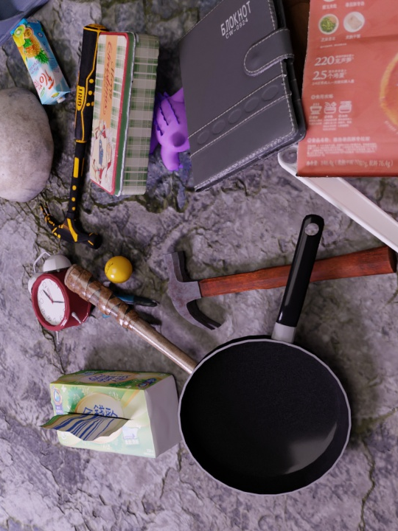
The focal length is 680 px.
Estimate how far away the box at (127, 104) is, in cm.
89.5
